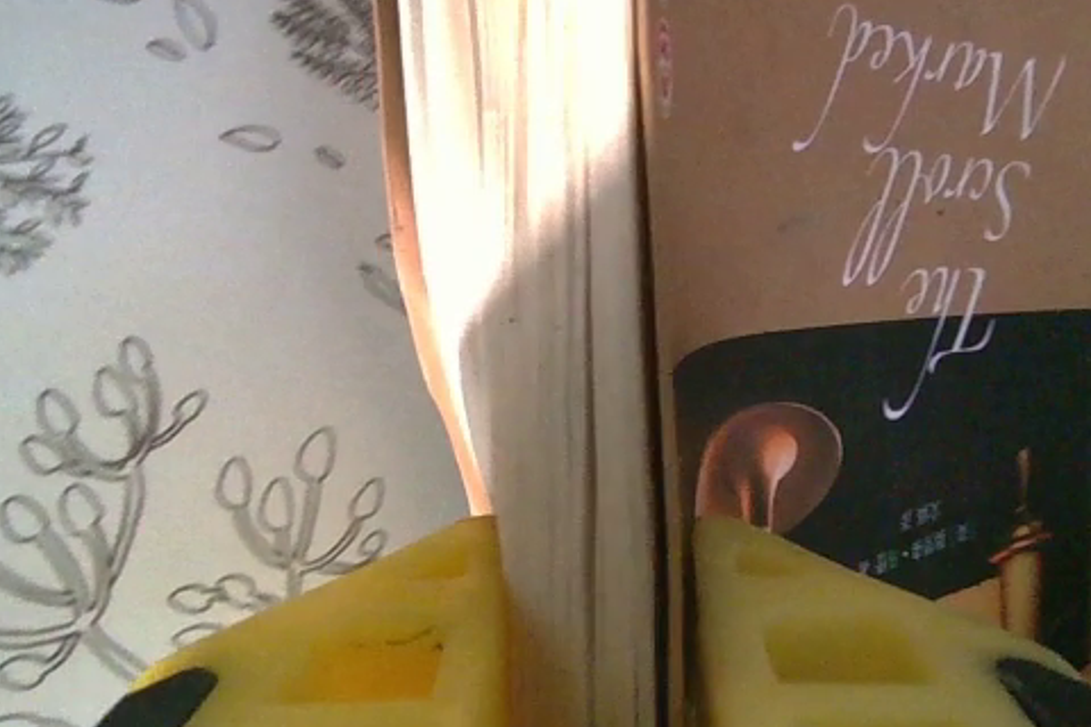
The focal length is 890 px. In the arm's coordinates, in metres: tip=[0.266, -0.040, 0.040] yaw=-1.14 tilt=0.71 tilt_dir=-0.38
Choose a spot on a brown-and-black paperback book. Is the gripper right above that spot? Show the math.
Brown-and-black paperback book: at (880, 266)
Where the gripper would land: (606, 568)
Gap right in the picture ≈ 0.050 m
Gap up in the picture ≈ 0.031 m
Picture right, in the arm's axes = (cos(yaw), sin(yaw)) = (cos(-1.14), sin(-1.14)) = (0.418, -0.909)
Picture up, in the arm's axes = (-sin(yaw), cos(yaw)) = (0.909, 0.418)
Move = gap right · picture right + gap up · picture up = 0.050 · (0.418, -0.909) + 0.031 · (0.909, 0.418) = (0.049, -0.032) m
Goal = tip + move = (0.266, -0.040) + (0.049, -0.032) = (0.315, -0.072) m
Distance to move = √(0.049² + (-0.032)²) = 0.059 m
Lined up (within 0.02 m)? 0.059 ≥ 0.02, so no
